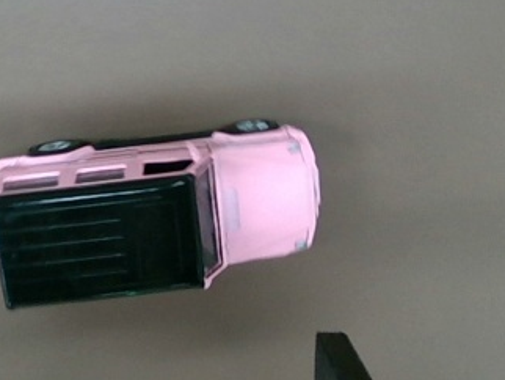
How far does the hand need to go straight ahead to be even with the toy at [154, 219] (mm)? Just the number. 41
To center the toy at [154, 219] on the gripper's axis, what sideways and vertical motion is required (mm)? right: 3, up: 24
